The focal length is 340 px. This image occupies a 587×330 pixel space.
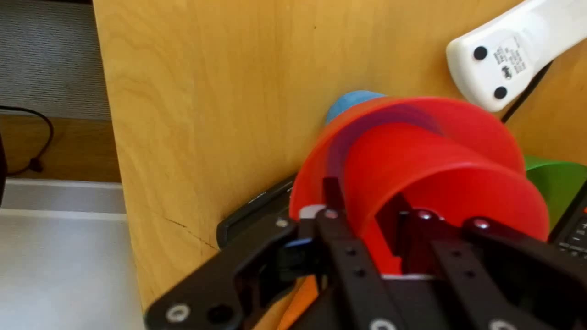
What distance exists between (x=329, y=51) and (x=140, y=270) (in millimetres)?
287

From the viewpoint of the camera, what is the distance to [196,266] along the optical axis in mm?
351

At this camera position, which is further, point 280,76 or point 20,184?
point 20,184

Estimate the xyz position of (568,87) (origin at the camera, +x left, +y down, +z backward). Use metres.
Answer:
(-0.237, -0.068, -0.293)

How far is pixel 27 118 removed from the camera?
104.4 cm

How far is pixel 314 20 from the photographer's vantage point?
0.846 ft

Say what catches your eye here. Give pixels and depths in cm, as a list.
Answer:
- pink-red cup (407, 146): 14.9 cm

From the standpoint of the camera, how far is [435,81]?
283mm

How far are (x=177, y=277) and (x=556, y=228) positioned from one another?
356 mm

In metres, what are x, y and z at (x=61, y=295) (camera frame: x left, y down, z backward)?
(0.525, 0.290, -0.756)

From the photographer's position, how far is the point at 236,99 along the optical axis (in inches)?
11.01

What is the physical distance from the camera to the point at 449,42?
10.10 inches

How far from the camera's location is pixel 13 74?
0.984 metres

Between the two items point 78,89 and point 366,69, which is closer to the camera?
point 366,69

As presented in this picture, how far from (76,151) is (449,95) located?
1.169 meters

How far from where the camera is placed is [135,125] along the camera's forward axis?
0.936 feet

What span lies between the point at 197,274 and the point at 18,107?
1.258 meters

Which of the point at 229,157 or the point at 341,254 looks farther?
the point at 229,157
